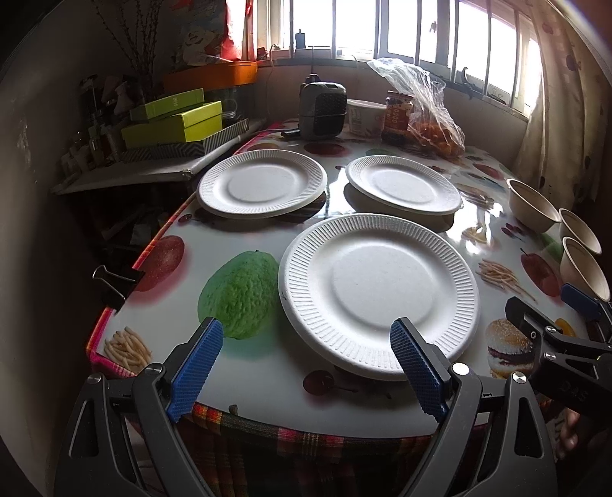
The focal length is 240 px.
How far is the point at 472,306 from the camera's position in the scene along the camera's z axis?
154mm

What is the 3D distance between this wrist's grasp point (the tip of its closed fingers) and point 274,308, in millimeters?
50

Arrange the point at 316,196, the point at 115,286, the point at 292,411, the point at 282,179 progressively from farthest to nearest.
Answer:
the point at 282,179
the point at 316,196
the point at 115,286
the point at 292,411

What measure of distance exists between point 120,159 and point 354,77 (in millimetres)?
782

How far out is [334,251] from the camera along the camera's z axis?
0.216 metres

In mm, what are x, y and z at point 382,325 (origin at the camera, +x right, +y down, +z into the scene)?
(57, 51, 161)

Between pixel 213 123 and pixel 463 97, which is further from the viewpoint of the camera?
pixel 463 97

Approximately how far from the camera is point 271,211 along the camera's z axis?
24.7cm

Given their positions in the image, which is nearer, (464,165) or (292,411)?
(292,411)

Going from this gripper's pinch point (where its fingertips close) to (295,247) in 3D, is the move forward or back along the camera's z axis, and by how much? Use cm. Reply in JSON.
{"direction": "forward", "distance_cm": 7.3}

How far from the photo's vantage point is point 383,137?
498mm

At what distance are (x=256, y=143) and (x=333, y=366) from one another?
18.38 inches

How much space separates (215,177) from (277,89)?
0.567 metres

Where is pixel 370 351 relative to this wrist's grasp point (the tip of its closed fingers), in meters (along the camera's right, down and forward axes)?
(0.043, 0.027, 0.010)

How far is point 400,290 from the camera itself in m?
0.184

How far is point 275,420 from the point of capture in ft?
0.380

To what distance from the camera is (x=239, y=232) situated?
0.242 meters

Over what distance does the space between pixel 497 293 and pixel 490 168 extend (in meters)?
0.514

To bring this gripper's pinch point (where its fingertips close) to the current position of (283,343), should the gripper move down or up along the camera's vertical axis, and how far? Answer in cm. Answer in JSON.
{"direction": "down", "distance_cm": 2.5}

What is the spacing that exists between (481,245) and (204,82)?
0.741m

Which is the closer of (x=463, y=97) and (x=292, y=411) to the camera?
(x=292, y=411)

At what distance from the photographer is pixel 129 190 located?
707mm

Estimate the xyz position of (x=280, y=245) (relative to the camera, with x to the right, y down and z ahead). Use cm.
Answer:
(-2.4, -1.1, 22.6)

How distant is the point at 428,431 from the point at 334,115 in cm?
53.3

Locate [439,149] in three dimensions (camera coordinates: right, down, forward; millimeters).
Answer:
(330, -261, 463)

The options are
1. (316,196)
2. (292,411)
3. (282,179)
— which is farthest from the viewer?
(282,179)

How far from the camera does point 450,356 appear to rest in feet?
0.409
